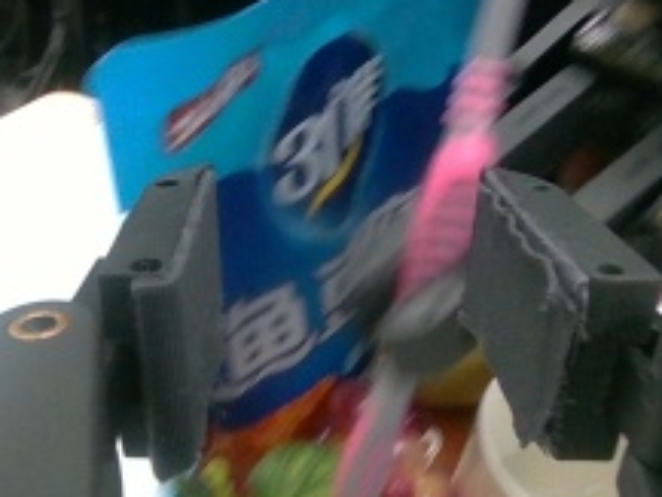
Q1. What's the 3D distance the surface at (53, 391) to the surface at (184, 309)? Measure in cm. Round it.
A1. 2 cm

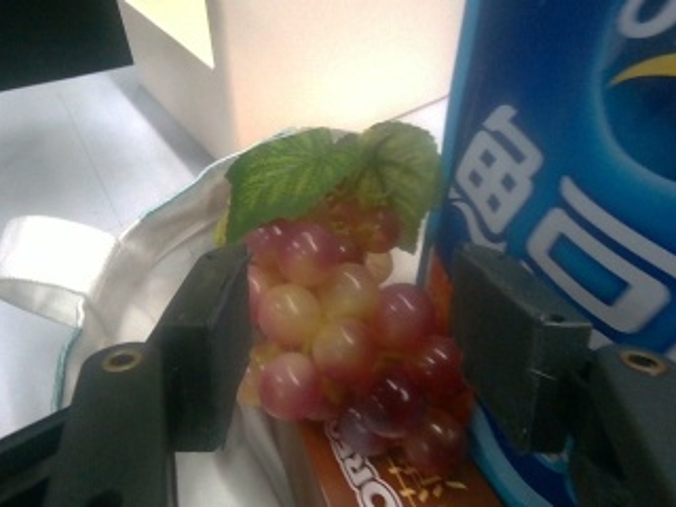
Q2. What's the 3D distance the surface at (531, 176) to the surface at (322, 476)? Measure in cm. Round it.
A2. 11 cm

